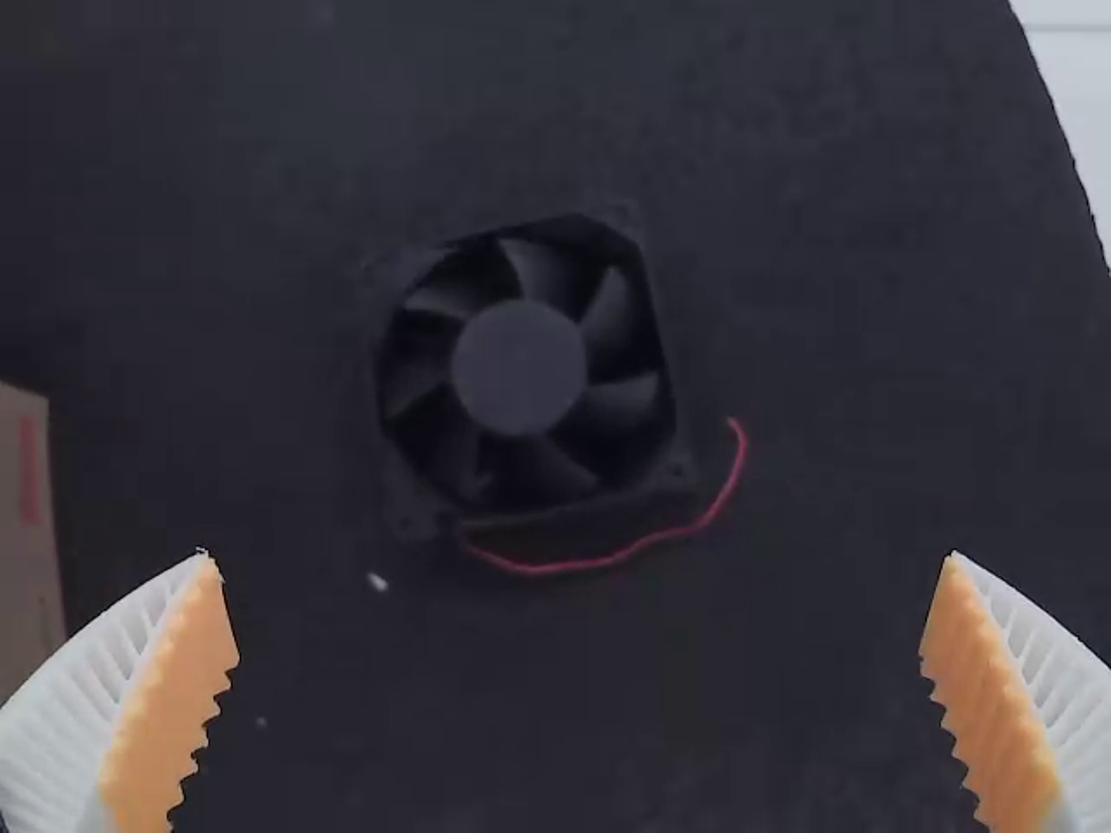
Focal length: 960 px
If the image centre were the origin and the x-axis pointed left, would the cardboard box at (32, 625)'s x value be positive or negative?
=> Positive.
If the camera swivels sideways, in which direction, right or left, does the cardboard box at (32, 625) get centred before it is lost?
=> Left.
